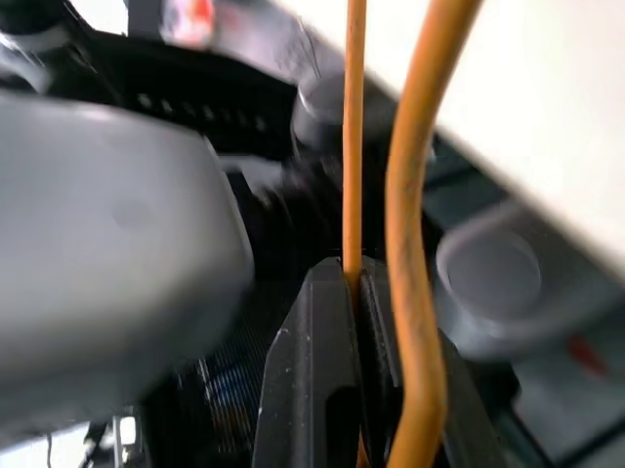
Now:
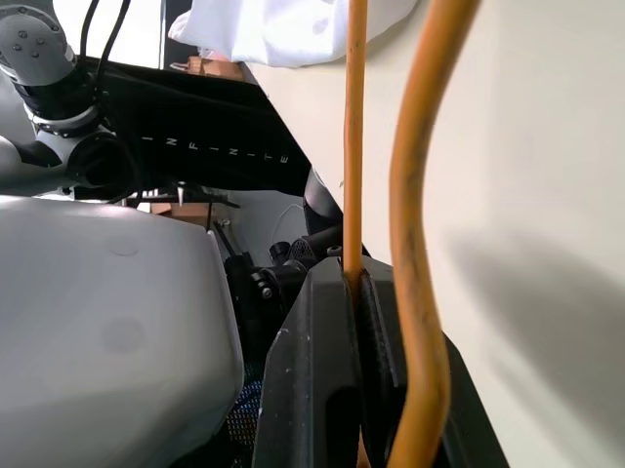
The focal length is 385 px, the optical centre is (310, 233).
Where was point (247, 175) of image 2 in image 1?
[223, 138]
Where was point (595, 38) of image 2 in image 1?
out of view
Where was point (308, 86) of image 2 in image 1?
out of view
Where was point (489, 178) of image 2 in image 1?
out of view
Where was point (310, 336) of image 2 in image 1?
on the gripper
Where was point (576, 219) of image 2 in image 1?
out of view
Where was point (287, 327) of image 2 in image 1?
on the gripper
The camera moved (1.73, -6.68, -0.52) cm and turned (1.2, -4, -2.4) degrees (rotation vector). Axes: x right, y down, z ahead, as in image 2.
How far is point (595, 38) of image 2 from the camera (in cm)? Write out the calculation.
Same point in image 1: out of view, so can't triangulate
Depth by eye ≈ 10.4 cm
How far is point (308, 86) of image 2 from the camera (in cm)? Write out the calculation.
Same point in image 1: out of view, so can't triangulate
Depth by eye ≈ 23.1 cm
